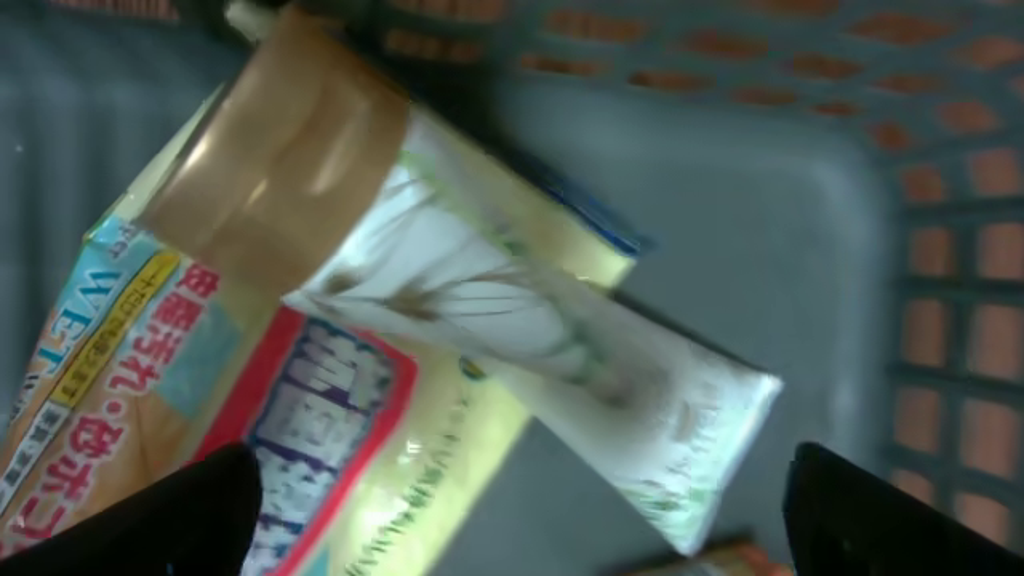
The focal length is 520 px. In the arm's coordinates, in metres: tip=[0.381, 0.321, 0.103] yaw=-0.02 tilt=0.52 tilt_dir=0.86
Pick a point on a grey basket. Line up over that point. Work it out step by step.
Grey basket: at (832, 210)
Where the gripper would land: (437, 389)
Gap right in the picture ≈ 0.168 m
Gap up in the picture ≈ 0.060 m
Picture right, in the arm's axes = (cos(yaw), sin(yaw)) = (cos(-0.02), sin(-0.02)) = (1.000, -0.020)
Picture up, in the arm's axes = (-sin(yaw), cos(yaw)) = (0.020, 1.000)
Move = gap right · picture right + gap up · picture up = 0.168 · (1.000, -0.020) + 0.060 · (0.020, 1.000) = (0.169, 0.057) m
Target = tip + move = (0.381, 0.321) + (0.169, 0.057) = (0.550, 0.378) m
Distance to move = √(0.169² + 0.057²) = 0.178 m
Lined up before moving (within 0.02 m)? 0.178 ≥ 0.02, so no
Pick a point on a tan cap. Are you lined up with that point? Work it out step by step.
Tan cap: at (288, 157)
Where the gripper would land: (437, 389)
Gap right in the picture ≈ -0.037 m
Gap up in the picture ≈ 0.057 m
Picture right, in the arm's axes = (cos(yaw), sin(yaw)) = (cos(-0.02), sin(-0.02)) = (1.000, -0.020)
Picture up, in the arm's axes = (-sin(yaw), cos(yaw)) = (0.020, 1.000)
Move = gap right · picture right + gap up · picture up = -0.037 · (1.000, -0.020) + 0.057 · (0.020, 1.000) = (-0.036, 0.058) m
Target = tip + move = (0.381, 0.321) + (-0.036, 0.058) = (0.345, 0.379) m
Distance to move = √((-0.036)² + 0.058²) = 0.068 m
Lined up (within 0.02 m)? 0.068 ≥ 0.02, so no
